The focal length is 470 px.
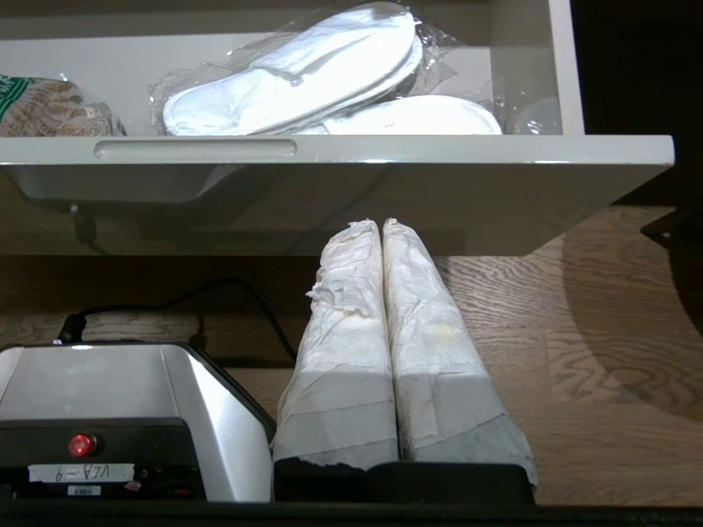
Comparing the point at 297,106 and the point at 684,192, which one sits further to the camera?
the point at 684,192

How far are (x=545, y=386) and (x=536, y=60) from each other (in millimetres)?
587

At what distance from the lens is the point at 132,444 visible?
561 mm

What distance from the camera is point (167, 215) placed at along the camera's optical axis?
1.187 feet

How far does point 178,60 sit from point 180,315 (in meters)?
0.47

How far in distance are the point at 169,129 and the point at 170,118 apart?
0.49 inches

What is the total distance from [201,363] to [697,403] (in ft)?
2.67

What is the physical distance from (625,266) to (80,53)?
0.89m

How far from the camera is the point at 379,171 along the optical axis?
28.4 centimetres

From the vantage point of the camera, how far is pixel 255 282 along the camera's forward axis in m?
0.85

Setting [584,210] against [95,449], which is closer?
[584,210]

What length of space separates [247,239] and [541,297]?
0.59m

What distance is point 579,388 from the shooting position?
2.605ft

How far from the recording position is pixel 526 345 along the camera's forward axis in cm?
81.0

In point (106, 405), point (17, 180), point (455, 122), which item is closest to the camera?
point (17, 180)

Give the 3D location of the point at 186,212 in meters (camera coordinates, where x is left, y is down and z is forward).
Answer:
(0.125, -0.038, 0.354)

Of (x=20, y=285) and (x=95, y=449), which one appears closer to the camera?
(x=95, y=449)

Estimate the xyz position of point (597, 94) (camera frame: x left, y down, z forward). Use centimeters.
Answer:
(-47.7, -32.9, 92.1)

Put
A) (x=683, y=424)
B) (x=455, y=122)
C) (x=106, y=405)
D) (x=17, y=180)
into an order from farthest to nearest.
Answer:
(x=683, y=424), (x=106, y=405), (x=455, y=122), (x=17, y=180)

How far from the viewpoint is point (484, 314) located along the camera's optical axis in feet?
2.70

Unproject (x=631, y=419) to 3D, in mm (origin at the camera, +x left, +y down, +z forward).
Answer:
(-467, 261, 789)

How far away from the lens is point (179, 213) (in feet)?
1.16

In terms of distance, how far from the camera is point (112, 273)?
857mm
